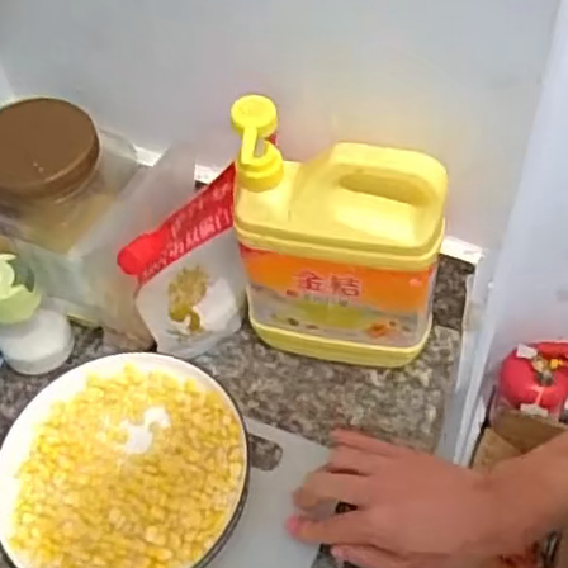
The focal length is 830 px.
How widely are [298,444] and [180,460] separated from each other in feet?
0.321

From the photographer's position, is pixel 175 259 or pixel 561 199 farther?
pixel 561 199

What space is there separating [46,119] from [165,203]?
109 mm

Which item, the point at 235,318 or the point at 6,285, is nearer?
the point at 6,285

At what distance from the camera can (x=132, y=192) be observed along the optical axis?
0.638 m

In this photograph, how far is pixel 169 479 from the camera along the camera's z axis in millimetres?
608

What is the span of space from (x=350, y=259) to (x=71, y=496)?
0.266 meters

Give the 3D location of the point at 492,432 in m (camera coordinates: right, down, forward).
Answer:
(0.333, 0.237, 1.304)

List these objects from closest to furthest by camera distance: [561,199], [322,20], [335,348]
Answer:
[322,20] → [335,348] → [561,199]

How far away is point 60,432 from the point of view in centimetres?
63.7

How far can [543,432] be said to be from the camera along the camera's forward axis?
4.168 ft

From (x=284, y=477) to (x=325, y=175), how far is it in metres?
0.250

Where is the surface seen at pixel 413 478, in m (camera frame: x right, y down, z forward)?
(0.090, 0.134, 0.569)

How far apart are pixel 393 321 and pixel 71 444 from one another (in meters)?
0.260

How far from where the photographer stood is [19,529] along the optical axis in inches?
23.60

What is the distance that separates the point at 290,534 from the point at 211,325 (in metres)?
0.182

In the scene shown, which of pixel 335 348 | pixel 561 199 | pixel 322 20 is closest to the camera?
pixel 322 20

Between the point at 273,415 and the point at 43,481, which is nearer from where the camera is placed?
the point at 43,481

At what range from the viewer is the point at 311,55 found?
0.608 meters

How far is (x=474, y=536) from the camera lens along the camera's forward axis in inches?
21.16

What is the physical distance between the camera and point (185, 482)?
607 mm

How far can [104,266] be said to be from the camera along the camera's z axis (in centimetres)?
57.1

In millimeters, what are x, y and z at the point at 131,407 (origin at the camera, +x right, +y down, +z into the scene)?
(-118, 96, 655)
